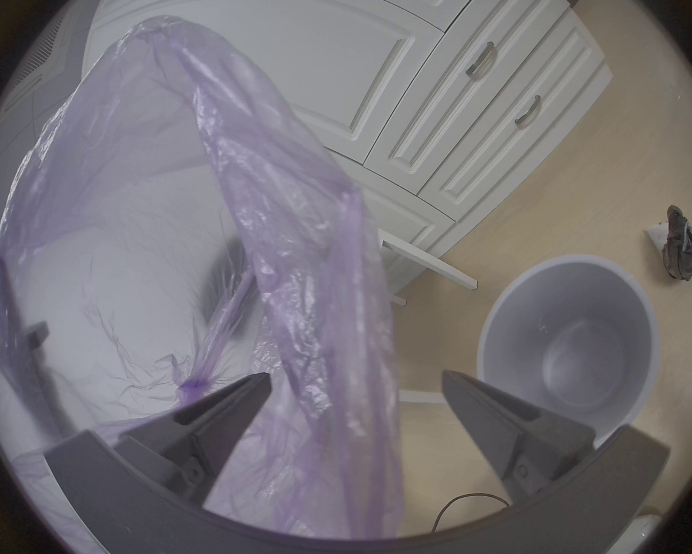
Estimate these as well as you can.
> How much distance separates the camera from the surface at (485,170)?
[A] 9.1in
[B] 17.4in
B
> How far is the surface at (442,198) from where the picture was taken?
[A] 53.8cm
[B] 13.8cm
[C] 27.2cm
A
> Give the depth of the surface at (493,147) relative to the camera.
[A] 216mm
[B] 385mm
B
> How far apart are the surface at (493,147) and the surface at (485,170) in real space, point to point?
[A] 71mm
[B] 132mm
A
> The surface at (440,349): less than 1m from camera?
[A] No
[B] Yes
B
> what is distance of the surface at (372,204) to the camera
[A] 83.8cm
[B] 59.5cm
B
